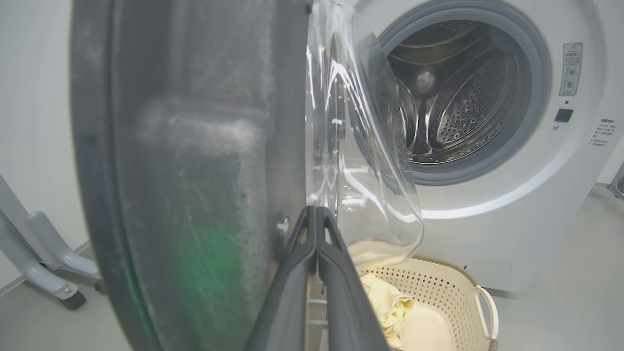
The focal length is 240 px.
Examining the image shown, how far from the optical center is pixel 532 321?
0.55 meters

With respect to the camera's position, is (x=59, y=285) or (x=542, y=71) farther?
(x=59, y=285)

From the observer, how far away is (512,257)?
0.53 metres

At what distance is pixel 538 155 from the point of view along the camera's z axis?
43.0 cm

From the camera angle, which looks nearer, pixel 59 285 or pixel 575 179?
pixel 575 179

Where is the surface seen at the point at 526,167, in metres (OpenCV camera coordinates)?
(0.418, -0.041, 0.447)

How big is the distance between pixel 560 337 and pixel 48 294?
1362mm

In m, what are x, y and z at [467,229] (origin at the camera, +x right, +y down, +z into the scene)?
(0.355, 0.093, 0.531)

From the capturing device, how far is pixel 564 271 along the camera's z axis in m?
0.67

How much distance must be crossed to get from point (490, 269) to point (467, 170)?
275mm

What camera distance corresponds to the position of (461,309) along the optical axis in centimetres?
51.3

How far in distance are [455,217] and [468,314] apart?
0.669 feet

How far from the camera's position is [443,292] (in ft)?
1.82

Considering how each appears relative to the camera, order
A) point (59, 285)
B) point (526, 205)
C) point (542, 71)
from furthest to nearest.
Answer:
point (59, 285) → point (526, 205) → point (542, 71)

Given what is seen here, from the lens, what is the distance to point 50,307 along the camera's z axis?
624 millimetres

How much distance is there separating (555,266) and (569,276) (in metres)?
0.04

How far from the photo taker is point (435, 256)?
59.3 cm

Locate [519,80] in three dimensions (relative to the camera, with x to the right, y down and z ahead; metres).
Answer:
(0.357, -0.185, 0.389)

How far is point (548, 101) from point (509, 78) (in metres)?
0.07

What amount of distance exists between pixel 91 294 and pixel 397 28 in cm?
100.9

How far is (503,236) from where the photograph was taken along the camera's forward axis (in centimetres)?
51.2

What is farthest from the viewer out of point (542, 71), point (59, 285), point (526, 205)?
point (59, 285)
